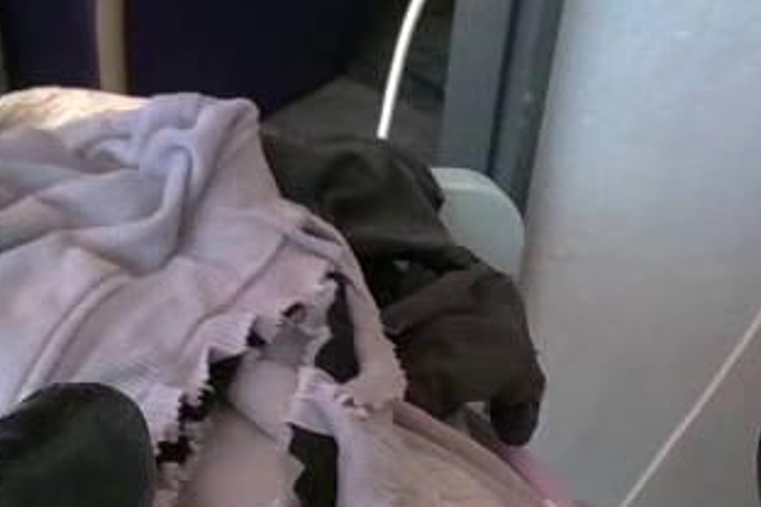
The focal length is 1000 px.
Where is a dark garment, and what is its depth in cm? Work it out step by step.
Location: (454, 320)
Edge pixels: (338, 139), (523, 443)
Span in the image = √((523 − 338)² + (443 − 139)²) = 356 px
Physical span ≈ 14.4 cm
Depth = focal length × physical span / span in the image = 1000 × 14.4 / 356 = 40.4 cm
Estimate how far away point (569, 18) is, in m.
0.849
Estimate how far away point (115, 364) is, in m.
0.267
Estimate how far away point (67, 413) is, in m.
0.091
